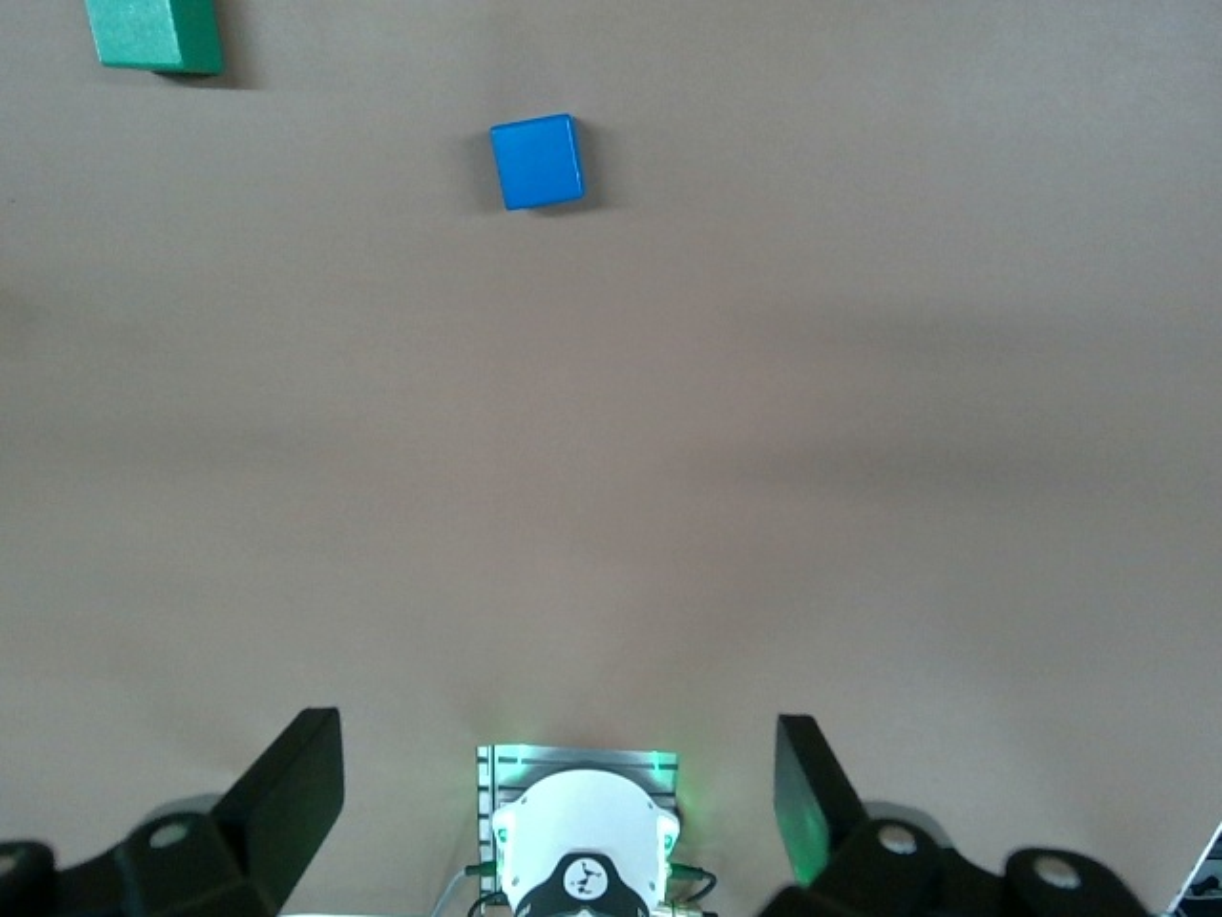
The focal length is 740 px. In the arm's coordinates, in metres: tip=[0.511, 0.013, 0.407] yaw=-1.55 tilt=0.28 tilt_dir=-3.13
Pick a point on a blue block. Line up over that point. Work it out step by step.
Blue block: at (537, 151)
Going straight down, the gripper lands at: (596, 326)
Offset right in the picture ≈ -0.034 m
Offset up in the picture ≈ 0.119 m
Picture right, in the arm's axes = (cos(yaw), sin(yaw)) = (cos(-1.55), sin(-1.55)) = (0.021, -1.000)
Picture up, in the arm's axes = (-sin(yaw), cos(yaw)) = (1.000, 0.021)
Move = offset right × picture right + offset up × picture up = -0.034 × (0.021, -1.000) + 0.119 × (1.000, 0.021) = (0.118, 0.036) m
Goal = tip + move = (0.511, 0.013) + (0.118, 0.036) = (0.629, 0.049) m
Length of the move = √(0.118² + 0.036²) = 0.123 m
Lined up to begin with (within 0.02 m)? 0.123 ≥ 0.02, so no
